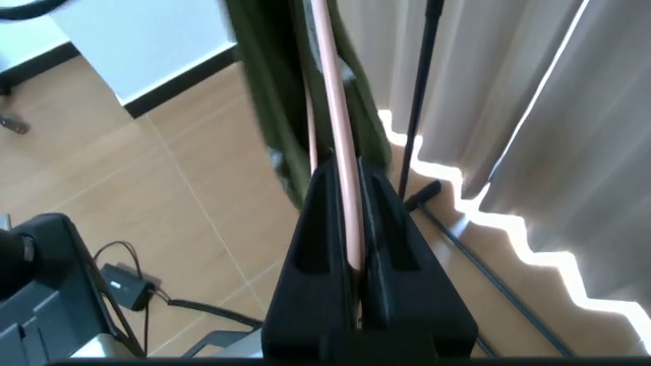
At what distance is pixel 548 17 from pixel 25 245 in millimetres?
823

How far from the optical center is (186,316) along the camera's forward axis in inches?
43.20

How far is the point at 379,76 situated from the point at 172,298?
3.364 ft

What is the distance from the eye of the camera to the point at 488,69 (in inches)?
27.49

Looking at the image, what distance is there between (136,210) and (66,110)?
36.24 inches

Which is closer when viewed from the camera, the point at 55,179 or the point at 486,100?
the point at 486,100

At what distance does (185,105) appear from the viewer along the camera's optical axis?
1.611 m

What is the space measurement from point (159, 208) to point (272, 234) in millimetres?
518

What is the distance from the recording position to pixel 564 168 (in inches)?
28.31

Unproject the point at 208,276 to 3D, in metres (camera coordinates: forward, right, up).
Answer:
(1.164, -0.409, -0.327)

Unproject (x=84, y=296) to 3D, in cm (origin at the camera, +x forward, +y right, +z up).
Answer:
(38.7, -28.3, -13.4)

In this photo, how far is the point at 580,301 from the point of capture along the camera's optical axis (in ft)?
2.923

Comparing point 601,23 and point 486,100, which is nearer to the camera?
point 601,23

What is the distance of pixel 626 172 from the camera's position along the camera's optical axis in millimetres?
616

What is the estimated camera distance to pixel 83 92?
6.027ft

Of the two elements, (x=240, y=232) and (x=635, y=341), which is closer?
(x=635, y=341)

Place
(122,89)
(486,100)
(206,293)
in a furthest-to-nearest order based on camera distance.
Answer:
(122,89) > (206,293) > (486,100)

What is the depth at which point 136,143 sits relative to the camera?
155.6 centimetres

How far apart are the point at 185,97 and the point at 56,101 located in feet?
2.787

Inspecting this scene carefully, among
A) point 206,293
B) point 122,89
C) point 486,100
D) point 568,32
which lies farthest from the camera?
point 122,89

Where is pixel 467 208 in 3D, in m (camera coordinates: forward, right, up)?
(1.060, 0.459, -0.082)

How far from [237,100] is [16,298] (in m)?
1.279

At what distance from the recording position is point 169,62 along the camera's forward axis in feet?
5.219
